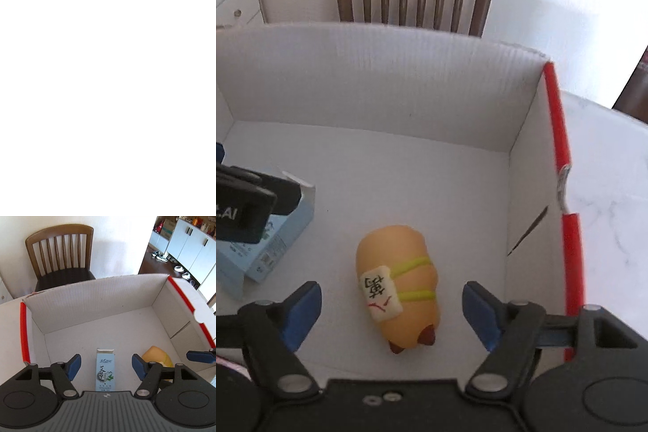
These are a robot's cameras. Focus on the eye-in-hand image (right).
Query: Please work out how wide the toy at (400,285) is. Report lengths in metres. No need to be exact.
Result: Around 0.05 metres
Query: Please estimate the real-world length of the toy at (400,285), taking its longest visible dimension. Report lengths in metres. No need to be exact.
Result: Around 0.08 metres
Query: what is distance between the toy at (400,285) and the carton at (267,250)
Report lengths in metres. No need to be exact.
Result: Around 0.10 metres
